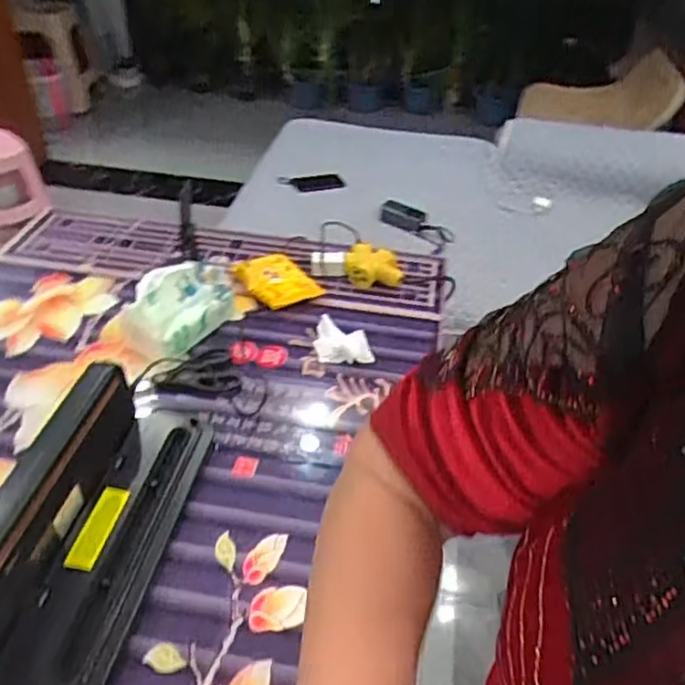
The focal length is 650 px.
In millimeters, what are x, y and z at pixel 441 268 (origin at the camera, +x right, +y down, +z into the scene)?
(178, -134, 1174)

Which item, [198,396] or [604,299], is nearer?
[604,299]

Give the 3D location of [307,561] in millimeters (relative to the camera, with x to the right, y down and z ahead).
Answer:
(-39, 240, 715)

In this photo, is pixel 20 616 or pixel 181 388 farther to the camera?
pixel 181 388

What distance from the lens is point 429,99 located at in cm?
232.5

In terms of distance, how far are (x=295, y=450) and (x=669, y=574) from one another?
639 mm

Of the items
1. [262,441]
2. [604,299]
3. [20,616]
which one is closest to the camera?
[604,299]

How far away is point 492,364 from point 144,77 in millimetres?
2453

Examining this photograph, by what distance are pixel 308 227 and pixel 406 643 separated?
5.429 ft

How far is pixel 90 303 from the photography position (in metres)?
1.019

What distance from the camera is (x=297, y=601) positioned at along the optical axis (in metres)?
0.674

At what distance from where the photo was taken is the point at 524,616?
0.268m

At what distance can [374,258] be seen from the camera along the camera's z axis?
110.3cm

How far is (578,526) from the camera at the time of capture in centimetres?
25.5

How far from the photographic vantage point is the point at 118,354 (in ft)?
3.050

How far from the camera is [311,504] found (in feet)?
2.542

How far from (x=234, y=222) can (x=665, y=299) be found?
1670 millimetres

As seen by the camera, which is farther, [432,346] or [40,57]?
[40,57]

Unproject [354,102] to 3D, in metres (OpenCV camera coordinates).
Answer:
(0.051, -0.985, 2.681)

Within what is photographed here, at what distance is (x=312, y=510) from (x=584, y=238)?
1.483 m

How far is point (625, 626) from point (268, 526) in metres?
0.561

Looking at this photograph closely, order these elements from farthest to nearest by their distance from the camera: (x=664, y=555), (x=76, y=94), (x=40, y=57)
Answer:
(x=76, y=94) > (x=40, y=57) > (x=664, y=555)

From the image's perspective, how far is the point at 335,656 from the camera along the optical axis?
0.307 metres
